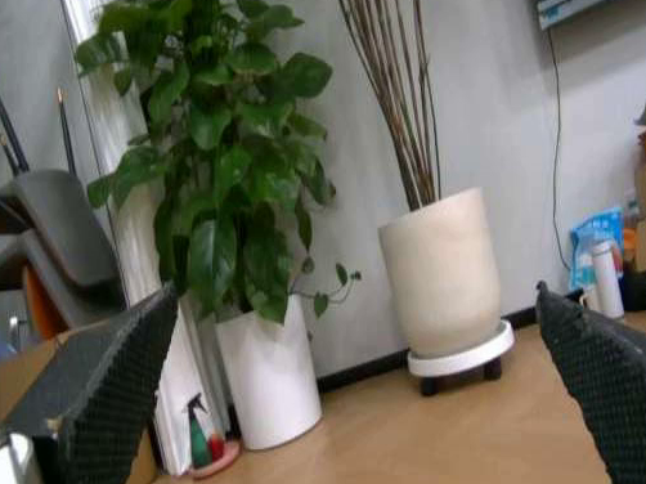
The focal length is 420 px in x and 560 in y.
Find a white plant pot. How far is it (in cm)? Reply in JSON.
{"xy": [268, 359], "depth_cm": 163.8}
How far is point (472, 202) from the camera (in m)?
1.446
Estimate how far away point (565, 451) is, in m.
0.939
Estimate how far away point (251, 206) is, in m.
1.546
